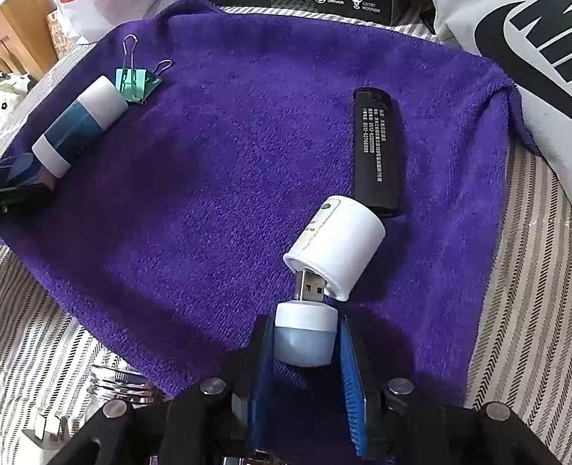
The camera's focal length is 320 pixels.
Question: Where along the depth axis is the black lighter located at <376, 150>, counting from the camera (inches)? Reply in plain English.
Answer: Relative to the camera, the black lighter located at <376, 150> sits at a depth of 5.8 inches.

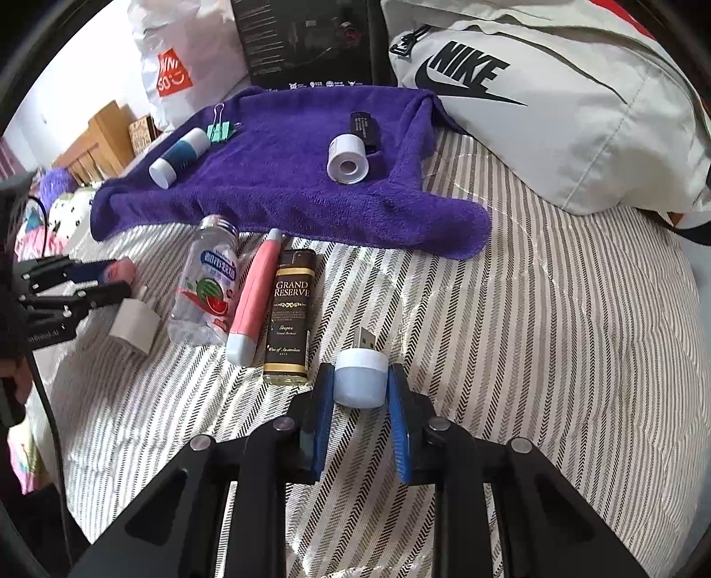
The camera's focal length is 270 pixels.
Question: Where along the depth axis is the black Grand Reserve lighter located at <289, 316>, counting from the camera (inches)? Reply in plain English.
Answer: Relative to the camera, the black Grand Reserve lighter located at <289, 316> sits at a depth of 5.4 inches.

